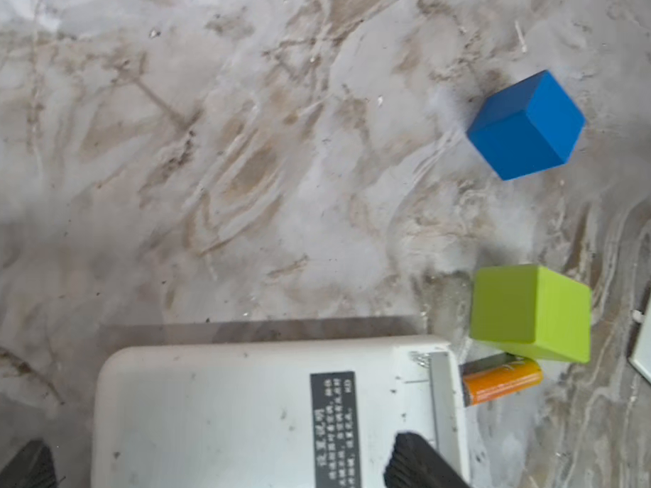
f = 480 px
Need the closer of the surface at (x=108, y=421) and the surface at (x=97, y=81) to the camera.
A: the surface at (x=97, y=81)
B: the surface at (x=108, y=421)
B: the surface at (x=108, y=421)
Estimate how far the remote control at (x=250, y=449) lies from the surface at (x=434, y=328) in the physical scene.
A: 10.0 cm
B: 20.8 cm
A: 10.0 cm
Estimate depth: the remote control at (x=250, y=449).
A: 14.7 cm
B: 9.7 cm
A: 14.7 cm
Determine whether the surface at (x=448, y=408) or the surface at (x=1, y=98) is closer to the camera.
A: the surface at (x=448, y=408)
B: the surface at (x=1, y=98)
B: the surface at (x=1, y=98)
Would you say the surface at (x=627, y=79) lies more than 40 cm from where the camera is?
A: Yes
B: No
B: No
